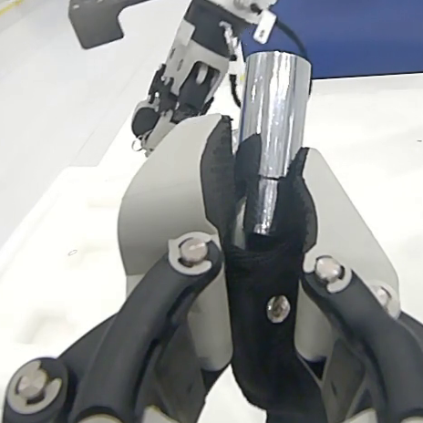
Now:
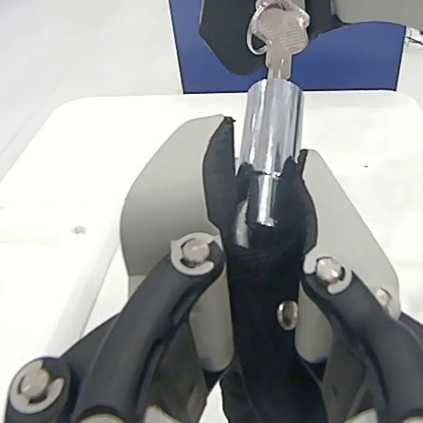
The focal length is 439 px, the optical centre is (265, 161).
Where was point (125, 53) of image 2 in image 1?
hidden
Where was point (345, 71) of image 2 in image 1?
[397, 56]
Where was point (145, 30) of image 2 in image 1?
hidden
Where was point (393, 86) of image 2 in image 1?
out of view
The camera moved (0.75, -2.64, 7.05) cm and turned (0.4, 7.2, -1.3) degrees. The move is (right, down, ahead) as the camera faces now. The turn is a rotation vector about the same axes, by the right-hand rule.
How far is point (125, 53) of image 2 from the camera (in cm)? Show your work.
In image 1: hidden, so can't triangulate
Depth by eye ≈ 239.4 cm
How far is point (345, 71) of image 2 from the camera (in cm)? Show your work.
In image 1: (397, 56)
Lens distortion: small
Without the rotation = (397, 56) rotated by (-0.4, -7.2, 1.3) degrees = (341, 65)
Parallax in y = 65 - 71 = -6 px, too small to triangulate
Depth by eye ≈ 77.0 cm
